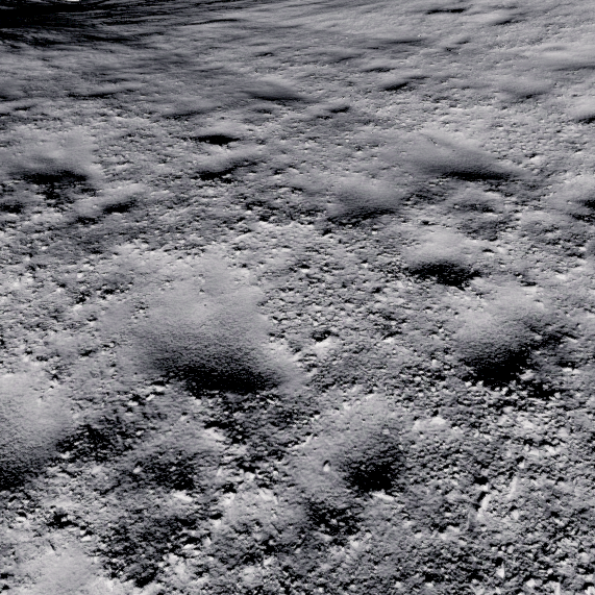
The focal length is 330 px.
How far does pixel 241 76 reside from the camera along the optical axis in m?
7.48

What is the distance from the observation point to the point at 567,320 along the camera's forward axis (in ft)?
9.67

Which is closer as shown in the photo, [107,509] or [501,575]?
[501,575]

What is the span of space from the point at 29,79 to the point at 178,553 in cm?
998

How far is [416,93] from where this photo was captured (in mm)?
5981

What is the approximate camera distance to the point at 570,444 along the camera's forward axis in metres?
2.34

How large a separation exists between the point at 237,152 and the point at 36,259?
2996 millimetres

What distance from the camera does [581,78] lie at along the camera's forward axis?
5529 mm

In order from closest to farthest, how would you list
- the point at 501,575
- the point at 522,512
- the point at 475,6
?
the point at 501,575 < the point at 522,512 < the point at 475,6

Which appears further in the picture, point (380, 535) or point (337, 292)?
point (337, 292)

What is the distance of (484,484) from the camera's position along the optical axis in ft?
7.32

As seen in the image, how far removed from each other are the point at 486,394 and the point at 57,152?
21.3ft

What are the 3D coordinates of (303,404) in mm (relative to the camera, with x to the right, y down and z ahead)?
(48, 829, 2628)

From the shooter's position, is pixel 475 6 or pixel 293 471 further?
pixel 475 6

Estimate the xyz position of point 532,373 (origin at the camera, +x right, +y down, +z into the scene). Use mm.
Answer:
(1867, 598, 2669)

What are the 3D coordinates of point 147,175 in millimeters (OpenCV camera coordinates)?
(-2138, -1744, 4686)

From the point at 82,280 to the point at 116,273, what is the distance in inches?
13.0

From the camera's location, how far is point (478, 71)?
626cm

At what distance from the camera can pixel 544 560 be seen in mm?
1985

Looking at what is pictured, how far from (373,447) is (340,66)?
7954 mm

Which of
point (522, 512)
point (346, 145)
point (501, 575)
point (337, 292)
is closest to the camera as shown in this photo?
point (501, 575)

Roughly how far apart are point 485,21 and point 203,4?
1251 cm

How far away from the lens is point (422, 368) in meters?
2.75
